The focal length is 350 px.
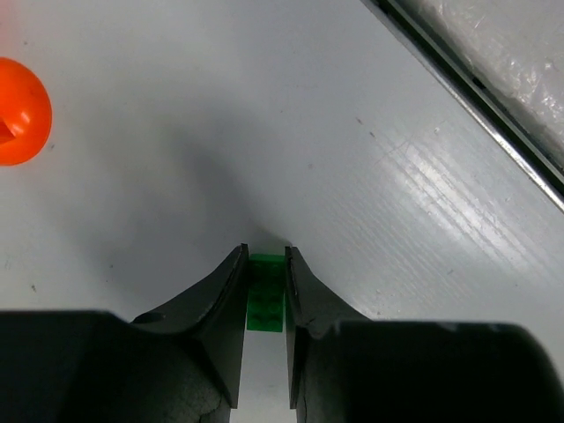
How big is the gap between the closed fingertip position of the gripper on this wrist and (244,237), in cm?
1.3

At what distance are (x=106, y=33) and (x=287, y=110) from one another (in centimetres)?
8.4

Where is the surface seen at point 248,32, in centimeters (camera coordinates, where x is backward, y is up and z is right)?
(-14.0, 7.4, -1.3)

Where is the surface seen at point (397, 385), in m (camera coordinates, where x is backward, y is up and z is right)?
(-0.030, -0.015, 0.010)

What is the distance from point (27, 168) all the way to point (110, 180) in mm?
40

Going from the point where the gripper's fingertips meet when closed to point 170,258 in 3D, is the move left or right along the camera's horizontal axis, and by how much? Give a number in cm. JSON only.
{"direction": "left", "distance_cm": 4.4}

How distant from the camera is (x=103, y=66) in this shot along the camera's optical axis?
5.75 inches

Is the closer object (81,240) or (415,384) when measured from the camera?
(415,384)

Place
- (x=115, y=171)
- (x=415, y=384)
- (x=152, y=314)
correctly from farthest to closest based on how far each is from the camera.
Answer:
(x=115, y=171) > (x=152, y=314) > (x=415, y=384)

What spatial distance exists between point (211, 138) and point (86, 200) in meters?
0.065

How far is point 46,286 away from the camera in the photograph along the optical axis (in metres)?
0.163

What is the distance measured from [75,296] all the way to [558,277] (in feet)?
0.707

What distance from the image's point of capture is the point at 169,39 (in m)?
0.142

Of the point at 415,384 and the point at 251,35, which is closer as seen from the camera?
the point at 415,384

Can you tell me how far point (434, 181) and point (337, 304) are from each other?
0.270ft

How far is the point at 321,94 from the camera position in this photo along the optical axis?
14.1cm

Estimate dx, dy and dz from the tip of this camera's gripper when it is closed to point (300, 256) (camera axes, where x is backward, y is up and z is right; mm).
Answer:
(18, 1, 13)

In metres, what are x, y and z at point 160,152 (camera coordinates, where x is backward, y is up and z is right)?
(-0.149, 0.027, -0.052)

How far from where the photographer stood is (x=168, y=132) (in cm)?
14.8

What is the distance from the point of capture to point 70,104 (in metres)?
0.149

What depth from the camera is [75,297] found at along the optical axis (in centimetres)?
16.2

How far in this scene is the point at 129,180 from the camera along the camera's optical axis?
15.2 centimetres

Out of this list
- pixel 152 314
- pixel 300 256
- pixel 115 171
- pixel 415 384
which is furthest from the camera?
pixel 115 171

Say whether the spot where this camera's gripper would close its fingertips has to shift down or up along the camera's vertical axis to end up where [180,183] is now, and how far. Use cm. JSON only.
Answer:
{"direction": "up", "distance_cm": 3.1}

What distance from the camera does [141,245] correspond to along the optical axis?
15.6 centimetres

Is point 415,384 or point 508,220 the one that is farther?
point 508,220

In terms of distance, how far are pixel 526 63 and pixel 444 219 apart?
0.066 m
